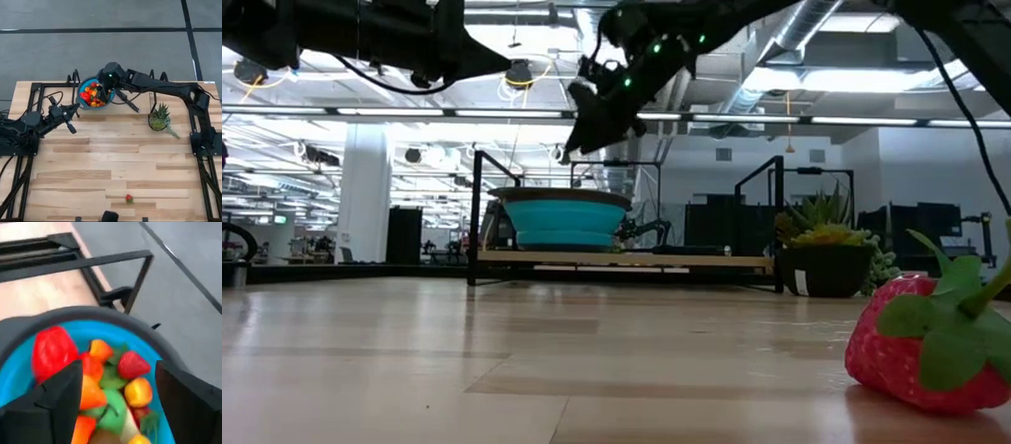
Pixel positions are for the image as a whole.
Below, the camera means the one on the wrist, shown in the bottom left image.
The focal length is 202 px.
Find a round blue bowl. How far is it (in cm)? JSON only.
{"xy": [14, 334], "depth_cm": 19.7}
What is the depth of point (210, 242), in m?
2.285
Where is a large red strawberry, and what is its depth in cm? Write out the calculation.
Pixel: (53, 352)
Endpoints: (31, 362), (71, 338)
Size in pixels = √((71 − 31)² + (362 − 338)²) = 47 px
True size ≈ 4.7 cm
Depth = focal length × true size ÷ size in pixels = 202 × 4.7 ÷ 47 = 20.2 cm
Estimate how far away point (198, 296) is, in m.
1.748
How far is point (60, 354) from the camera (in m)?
0.205
